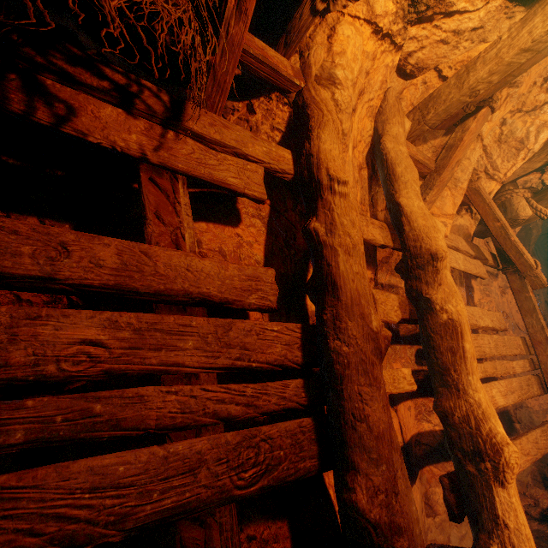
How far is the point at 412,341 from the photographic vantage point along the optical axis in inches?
123

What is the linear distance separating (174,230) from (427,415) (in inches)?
133

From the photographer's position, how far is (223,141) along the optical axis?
1.69 metres

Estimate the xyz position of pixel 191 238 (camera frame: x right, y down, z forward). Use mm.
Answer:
(-434, -187, 1439)

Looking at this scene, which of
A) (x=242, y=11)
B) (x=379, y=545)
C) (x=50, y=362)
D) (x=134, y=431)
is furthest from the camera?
(x=242, y=11)

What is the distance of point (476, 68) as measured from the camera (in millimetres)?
2459

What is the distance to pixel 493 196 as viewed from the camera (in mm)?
4086

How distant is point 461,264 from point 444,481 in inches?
94.8

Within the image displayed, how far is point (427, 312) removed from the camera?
216cm

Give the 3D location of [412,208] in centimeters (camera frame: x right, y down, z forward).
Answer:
(123, -58, 243)

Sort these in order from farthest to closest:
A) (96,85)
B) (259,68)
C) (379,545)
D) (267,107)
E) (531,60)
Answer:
(531,60) → (267,107) → (259,68) → (96,85) → (379,545)

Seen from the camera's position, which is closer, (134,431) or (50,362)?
(50,362)

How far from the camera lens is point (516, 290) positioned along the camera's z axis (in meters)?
3.86

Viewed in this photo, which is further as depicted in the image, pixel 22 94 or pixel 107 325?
pixel 22 94

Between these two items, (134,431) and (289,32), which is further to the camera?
(289,32)

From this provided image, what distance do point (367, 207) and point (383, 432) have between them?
220 centimetres

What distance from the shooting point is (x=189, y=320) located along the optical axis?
122cm

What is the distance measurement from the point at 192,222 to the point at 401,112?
2.59m

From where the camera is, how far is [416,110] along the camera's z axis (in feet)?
9.50

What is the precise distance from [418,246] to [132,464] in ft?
7.76

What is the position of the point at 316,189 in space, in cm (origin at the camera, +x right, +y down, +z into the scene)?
(27, -54, 175)

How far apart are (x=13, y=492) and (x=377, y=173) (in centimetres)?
341

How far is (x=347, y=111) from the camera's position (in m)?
2.23
